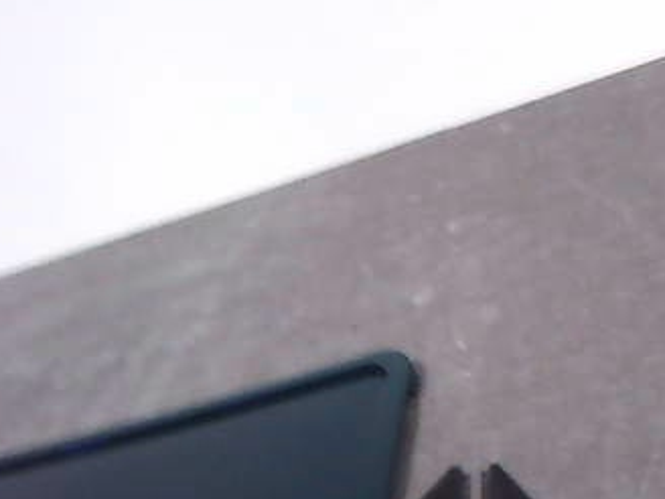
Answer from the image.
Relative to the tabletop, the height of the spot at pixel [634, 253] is 0.0 centimetres.
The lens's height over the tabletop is 22.2 centimetres.
